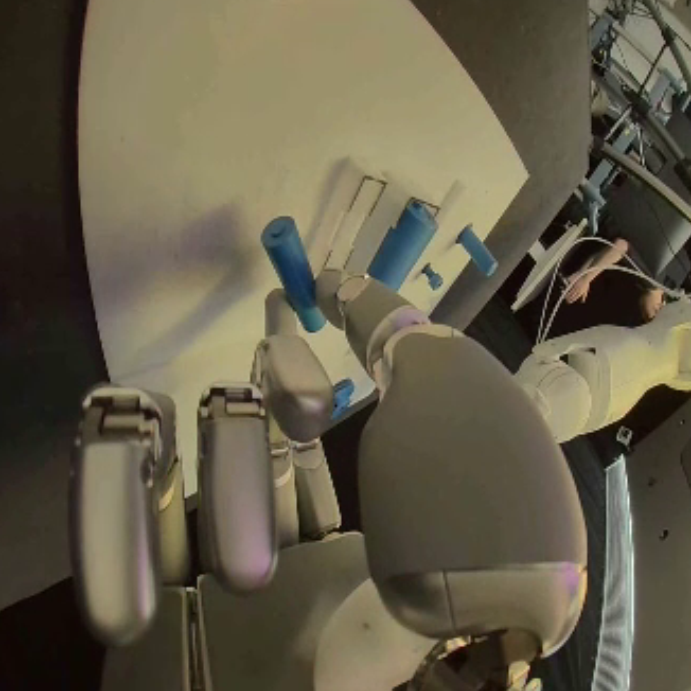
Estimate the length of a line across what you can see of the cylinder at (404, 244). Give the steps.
Real size ≈ 2.3 cm
Opposite edges: (387, 233), (421, 255)
Size in the image = √((421 − 387)² + (255 − 233)²) = 40 px
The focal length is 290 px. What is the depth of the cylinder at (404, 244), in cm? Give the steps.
Depth = focal length × real size ÷ size in the image = 290 × 2.3 ÷ 40 = 16.7 cm
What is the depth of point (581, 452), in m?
1.859
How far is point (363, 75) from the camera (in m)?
0.095
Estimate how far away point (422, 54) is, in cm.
10.0
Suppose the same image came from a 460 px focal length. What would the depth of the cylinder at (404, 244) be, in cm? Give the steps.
Depth = focal length × real size ÷ size in the image = 460 × 2.3 ÷ 40 = 26.4 cm
